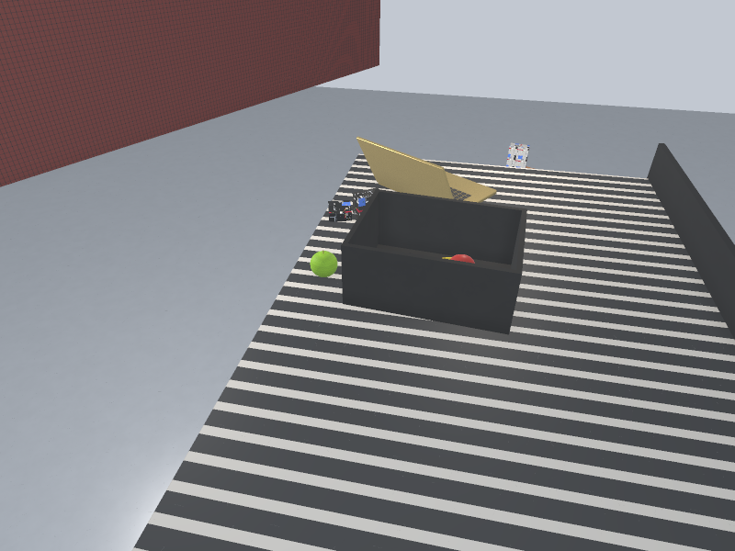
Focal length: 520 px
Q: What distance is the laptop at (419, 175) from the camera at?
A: around 1.59 meters
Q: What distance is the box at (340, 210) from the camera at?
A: around 1.61 meters
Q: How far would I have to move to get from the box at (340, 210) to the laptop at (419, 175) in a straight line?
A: around 0.26 meters
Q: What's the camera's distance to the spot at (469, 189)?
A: around 1.77 meters
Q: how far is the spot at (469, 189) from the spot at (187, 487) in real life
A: around 1.28 meters
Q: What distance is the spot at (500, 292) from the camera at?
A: around 1.13 meters
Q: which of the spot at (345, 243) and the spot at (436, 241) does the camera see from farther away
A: the spot at (436, 241)
